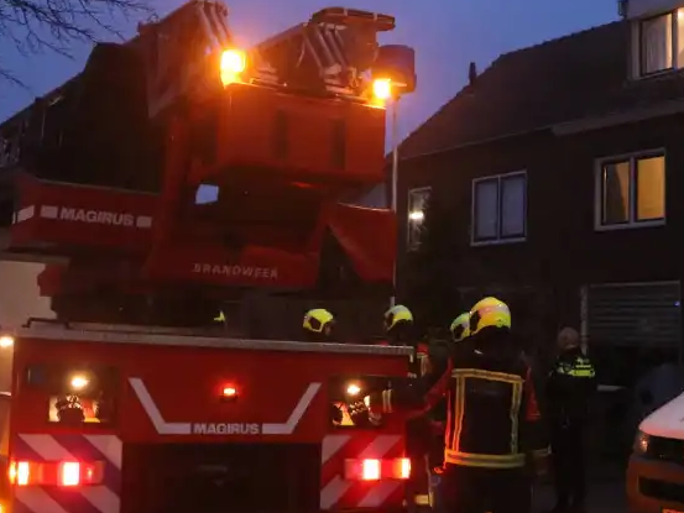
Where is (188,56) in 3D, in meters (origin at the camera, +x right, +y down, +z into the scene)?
(-0.98, -1.28, 8.00)

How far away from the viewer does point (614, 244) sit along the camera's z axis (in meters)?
21.0

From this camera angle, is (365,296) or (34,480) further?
(365,296)

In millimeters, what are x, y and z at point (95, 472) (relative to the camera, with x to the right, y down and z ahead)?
(-1351, 1191, 6826)

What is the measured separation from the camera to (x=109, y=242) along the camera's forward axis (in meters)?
8.56

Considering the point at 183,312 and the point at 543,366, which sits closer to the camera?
the point at 183,312

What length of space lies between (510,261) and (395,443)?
1561 cm

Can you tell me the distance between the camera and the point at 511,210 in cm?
2339

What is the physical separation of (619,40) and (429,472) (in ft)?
51.3

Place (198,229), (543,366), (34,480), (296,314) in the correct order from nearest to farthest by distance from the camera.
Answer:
1. (34,480)
2. (198,229)
3. (296,314)
4. (543,366)

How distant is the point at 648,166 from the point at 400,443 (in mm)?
13965

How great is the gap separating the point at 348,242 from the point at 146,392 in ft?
7.43

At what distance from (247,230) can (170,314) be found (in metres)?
1.12

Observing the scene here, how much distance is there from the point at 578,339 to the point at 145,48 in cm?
525

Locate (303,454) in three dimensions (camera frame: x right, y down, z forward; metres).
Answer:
(-0.23, 1.20, 7.47)

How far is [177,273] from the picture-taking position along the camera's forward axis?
27.6 feet

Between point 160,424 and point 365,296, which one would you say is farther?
point 365,296

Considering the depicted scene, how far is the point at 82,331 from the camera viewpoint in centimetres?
684

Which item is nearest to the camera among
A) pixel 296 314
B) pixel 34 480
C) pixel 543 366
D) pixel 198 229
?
pixel 34 480

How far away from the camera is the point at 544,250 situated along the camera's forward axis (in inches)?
876

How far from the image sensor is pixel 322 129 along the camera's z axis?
310 inches

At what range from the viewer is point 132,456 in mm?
6965

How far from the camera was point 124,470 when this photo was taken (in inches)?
273
